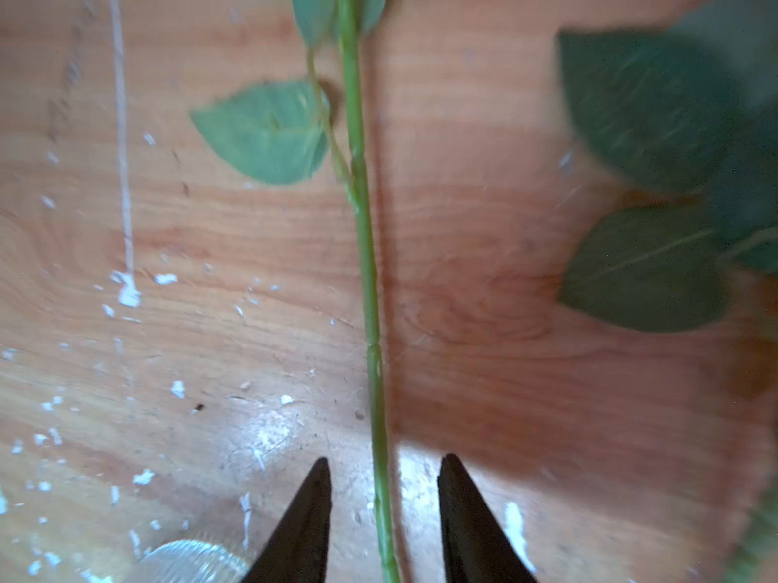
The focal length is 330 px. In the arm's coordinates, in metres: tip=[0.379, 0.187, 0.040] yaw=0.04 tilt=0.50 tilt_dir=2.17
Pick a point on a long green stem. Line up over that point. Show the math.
Long green stem: pixel (380, 516)
Going straight down, the gripper lands at: (399, 437)
Error right in the image ≈ -0.007 m
Error up in the image ≈ -0.028 m
Image right, in the arm's axes = (cos(yaw), sin(yaw)) = (cos(0.04), sin(0.04)) = (0.999, 0.040)
Image up, in the arm's axes = (-sin(yaw), cos(yaw)) = (-0.040, 0.999)
Move = error right × image right + error up × image up = -0.007 × (0.999, 0.040) + (-0.028) × (-0.040, 0.999) = (-0.006, -0.028) m
New position = tip + move = (0.379, 0.187) + (-0.006, -0.028) = (0.373, 0.159) m
Length of the move = √((-0.006)² + (-0.028)²) = 0.029 m
Lined up already (within 0.02 m)? 0.029 ≥ 0.02, so no
